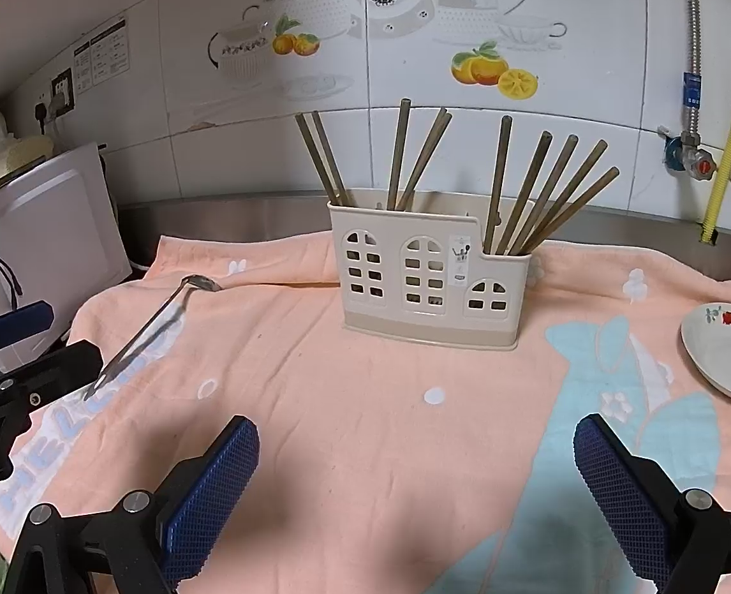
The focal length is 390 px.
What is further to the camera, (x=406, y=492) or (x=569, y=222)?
(x=569, y=222)

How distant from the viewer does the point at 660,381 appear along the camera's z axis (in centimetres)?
31.0

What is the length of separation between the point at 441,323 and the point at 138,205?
1.816 ft

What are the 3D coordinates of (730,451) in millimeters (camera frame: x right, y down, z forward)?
(320, 138, 215)

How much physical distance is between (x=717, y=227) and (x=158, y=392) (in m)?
0.711

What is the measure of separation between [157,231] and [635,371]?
28.27 inches

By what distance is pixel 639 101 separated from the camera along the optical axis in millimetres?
332

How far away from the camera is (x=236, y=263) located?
22.30 inches

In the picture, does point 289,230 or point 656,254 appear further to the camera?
point 289,230

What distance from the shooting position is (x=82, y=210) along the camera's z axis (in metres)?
0.477

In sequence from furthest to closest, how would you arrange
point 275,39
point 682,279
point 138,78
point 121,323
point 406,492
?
point 138,78 > point 121,323 > point 275,39 > point 682,279 > point 406,492

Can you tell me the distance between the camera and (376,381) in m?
0.365

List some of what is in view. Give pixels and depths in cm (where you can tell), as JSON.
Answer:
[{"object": "white appliance", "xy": [45, 245]}, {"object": "metal spoon", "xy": [201, 283], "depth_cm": 49.9}, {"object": "cream utensil holder", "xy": [431, 284], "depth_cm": 36.8}, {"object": "peach towel", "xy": [351, 418], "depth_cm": 32.8}]

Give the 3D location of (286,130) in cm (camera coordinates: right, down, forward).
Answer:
(-11.0, -22.0, 48.3)

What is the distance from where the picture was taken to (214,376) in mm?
383

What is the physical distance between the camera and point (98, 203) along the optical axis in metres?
0.508

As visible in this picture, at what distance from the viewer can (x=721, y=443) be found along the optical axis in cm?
22.5

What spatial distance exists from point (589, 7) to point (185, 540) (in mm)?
521
